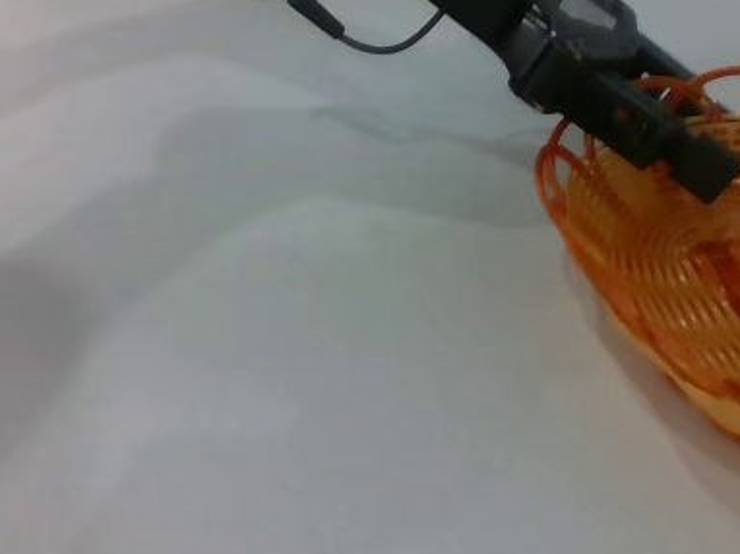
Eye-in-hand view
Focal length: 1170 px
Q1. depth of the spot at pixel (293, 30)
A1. 582 mm.

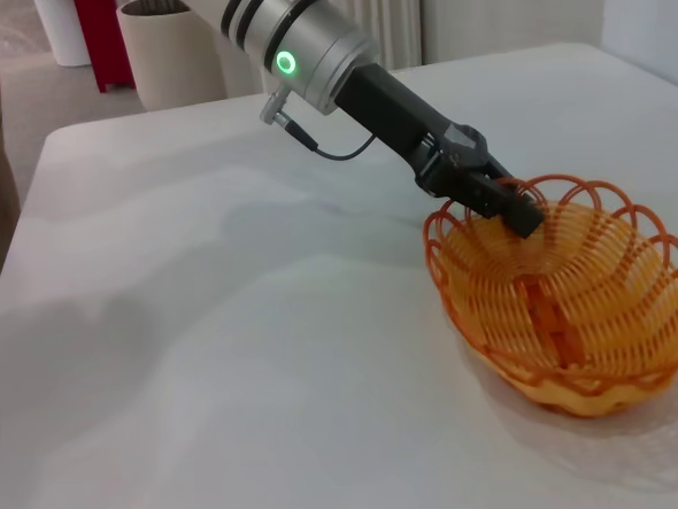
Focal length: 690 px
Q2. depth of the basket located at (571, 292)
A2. 379 mm.

